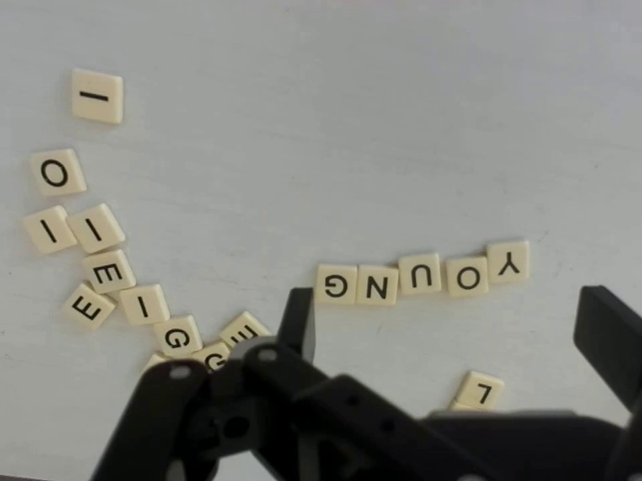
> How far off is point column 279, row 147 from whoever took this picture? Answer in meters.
0.208
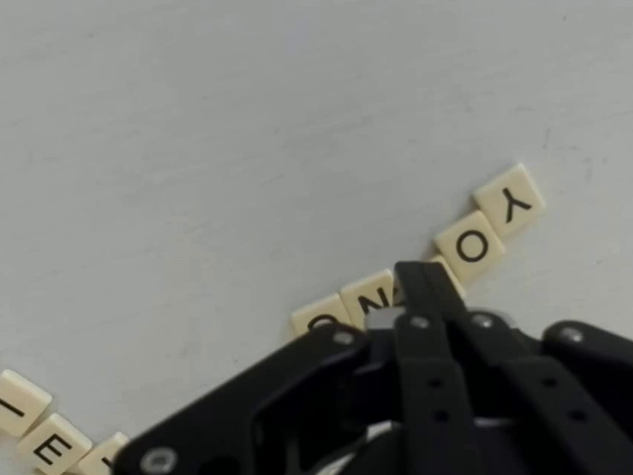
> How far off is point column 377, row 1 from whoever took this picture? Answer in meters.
0.161
